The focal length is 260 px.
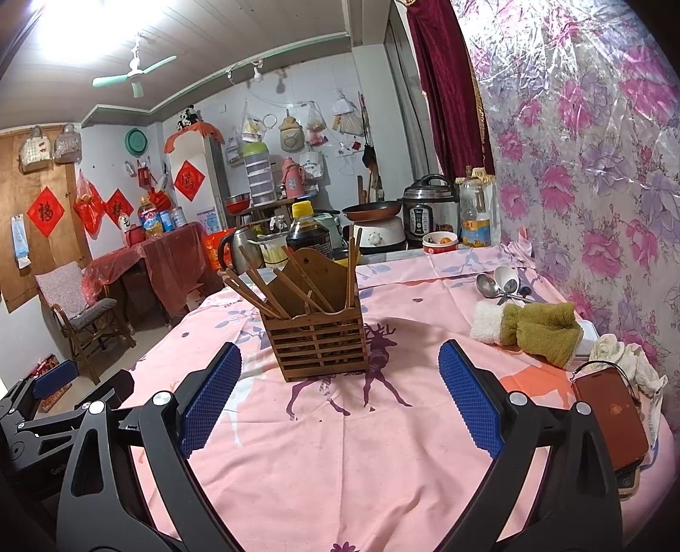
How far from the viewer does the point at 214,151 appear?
2.330 metres

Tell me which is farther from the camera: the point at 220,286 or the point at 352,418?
the point at 220,286

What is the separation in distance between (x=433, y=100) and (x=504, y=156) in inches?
24.06

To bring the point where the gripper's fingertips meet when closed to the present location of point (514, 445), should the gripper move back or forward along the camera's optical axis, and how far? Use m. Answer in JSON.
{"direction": "back", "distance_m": 0.082}

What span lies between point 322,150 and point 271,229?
973 millimetres

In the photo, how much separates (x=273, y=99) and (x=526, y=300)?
280.7cm

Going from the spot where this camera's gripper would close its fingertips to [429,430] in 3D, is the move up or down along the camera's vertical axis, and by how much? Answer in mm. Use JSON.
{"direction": "down", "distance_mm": 153}

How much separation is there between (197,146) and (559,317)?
2888mm

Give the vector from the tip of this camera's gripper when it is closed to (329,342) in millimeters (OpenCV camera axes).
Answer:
(-18, 70, 255)

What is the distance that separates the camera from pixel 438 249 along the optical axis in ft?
2.525

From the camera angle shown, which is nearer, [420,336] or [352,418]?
[352,418]

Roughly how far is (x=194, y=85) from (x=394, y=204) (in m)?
2.489

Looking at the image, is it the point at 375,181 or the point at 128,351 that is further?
the point at 375,181

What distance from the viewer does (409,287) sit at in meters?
0.632

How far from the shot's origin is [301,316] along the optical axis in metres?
0.365

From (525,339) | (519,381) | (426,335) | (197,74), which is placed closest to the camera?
(519,381)

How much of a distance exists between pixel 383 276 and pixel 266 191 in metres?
1.892

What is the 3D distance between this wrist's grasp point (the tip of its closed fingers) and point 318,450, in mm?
226

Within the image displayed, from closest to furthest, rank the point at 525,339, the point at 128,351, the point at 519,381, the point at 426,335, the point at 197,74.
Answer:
the point at 519,381, the point at 525,339, the point at 426,335, the point at 128,351, the point at 197,74

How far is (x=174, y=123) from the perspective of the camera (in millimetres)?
2366

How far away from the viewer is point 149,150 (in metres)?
2.350

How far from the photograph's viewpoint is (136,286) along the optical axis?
6.309ft

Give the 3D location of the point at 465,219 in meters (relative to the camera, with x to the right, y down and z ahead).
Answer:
(0.419, -0.177, 0.795)

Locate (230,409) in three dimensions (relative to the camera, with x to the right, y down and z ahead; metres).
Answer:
(-0.173, 0.217, 0.346)

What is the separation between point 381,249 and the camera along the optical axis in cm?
100.4

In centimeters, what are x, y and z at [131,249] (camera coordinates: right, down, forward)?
(-145.5, -16.0, 138.5)

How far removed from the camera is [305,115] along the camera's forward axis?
7.504ft
